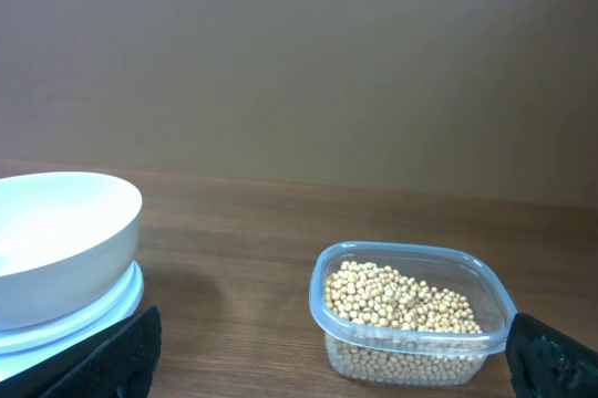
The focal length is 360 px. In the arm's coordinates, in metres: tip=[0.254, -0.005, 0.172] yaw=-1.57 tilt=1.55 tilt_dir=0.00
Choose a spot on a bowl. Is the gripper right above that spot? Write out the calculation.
Bowl: pixel (62, 216)
Spot straight below the gripper: below the picture
Offset right in the picture ~ -0.262 m
Offset up in the picture ~ 0.239 m
Picture right, in the arm's axes = (cos(yaw), sin(yaw)) = (cos(-1.57), sin(-1.57)) = (0.001, -1.000)
Picture up, in the arm's axes = (-sin(yaw), cos(yaw)) = (1.000, 0.001)
Move = offset right * picture right + offset up * picture up = -0.262 * (0.001, -1.000) + 0.239 * (1.000, 0.001) = (0.239, 0.262) m
Goal = tip + move = (0.254, -0.005) + (0.239, 0.262) = (0.493, 0.257) m
Length of the move = sqrt(0.239**2 + 0.262**2) = 0.355 m
Lined up (within 0.02 m)? 0.355 >= 0.02, so no
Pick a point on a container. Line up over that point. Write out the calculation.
Container: pixel (416, 358)
Spot straight below the gripper: below the picture
Offset right in the picture ~ 0.072 m
Offset up in the picture ~ 0.114 m
Picture right, in the arm's axes = (cos(yaw), sin(yaw)) = (cos(-1.57), sin(-1.57)) = (0.001, -1.000)
Picture up, in the arm's axes = (-sin(yaw), cos(yaw)) = (1.000, 0.001)
Move = offset right * picture right + offset up * picture up = 0.072 * (0.001, -1.000) + 0.114 * (1.000, 0.001) = (0.114, -0.072) m
Goal = tip + move = (0.254, -0.005) + (0.114, -0.072) = (0.368, -0.077) m
Length of the move = sqrt(0.114**2 + (-0.072)**2) = 0.135 m
Already lined up (within 0.02 m)? 0.135 >= 0.02, so no
